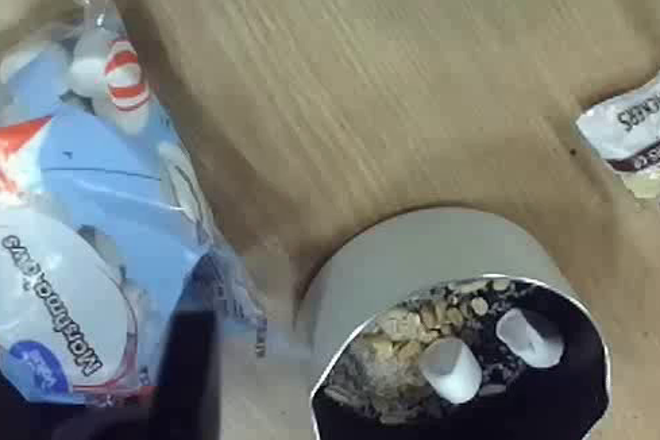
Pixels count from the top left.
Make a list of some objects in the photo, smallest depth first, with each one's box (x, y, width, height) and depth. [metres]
white marshmallow: [67, 27, 49, 73]; 0.446 m
white marshmallow: [157, 142, 55, 89]; 0.479 m
white marshmallow: [497, 308, 67, 60]; 0.570 m
white marshmallow: [418, 337, 64, 68]; 0.587 m

